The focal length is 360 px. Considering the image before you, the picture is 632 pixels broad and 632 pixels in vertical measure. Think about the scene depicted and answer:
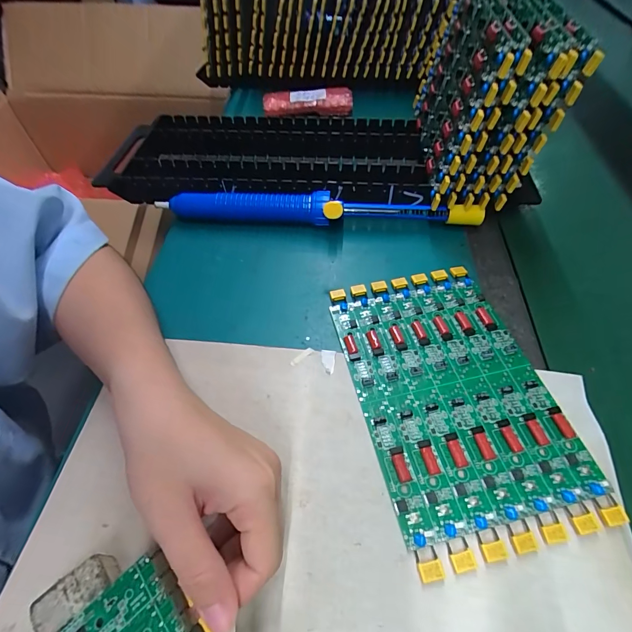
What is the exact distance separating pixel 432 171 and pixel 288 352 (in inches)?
9.07

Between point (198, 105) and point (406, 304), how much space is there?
63.9 centimetres

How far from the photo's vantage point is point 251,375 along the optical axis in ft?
0.897

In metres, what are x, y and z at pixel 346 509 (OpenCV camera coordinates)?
(0.018, 0.117, 0.220)

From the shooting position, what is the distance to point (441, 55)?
38.8 cm

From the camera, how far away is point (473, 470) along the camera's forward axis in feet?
0.750

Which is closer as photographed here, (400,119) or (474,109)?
(474,109)

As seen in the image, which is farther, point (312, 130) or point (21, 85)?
point (21, 85)

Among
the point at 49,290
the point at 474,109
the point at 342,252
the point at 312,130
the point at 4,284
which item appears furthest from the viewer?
the point at 312,130

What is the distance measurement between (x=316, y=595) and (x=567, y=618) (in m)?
0.131

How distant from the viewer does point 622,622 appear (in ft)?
0.614

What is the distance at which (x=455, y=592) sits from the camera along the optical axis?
7.68 inches

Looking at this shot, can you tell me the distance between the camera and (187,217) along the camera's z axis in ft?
1.218

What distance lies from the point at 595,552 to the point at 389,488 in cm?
11.7

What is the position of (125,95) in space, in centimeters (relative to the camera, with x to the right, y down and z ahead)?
(-38.9, -45.1, 74.3)

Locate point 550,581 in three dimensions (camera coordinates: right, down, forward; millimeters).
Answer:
(128, 145, 198)

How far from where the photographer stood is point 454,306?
306 mm

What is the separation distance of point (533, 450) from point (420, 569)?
0.104m

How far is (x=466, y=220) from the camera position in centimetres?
35.2

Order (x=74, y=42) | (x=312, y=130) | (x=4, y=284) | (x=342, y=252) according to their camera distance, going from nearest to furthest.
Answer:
1. (x=4, y=284)
2. (x=342, y=252)
3. (x=312, y=130)
4. (x=74, y=42)

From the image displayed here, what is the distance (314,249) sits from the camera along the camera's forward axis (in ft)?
1.171

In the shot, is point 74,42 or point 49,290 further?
point 74,42

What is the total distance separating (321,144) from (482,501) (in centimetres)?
39.1
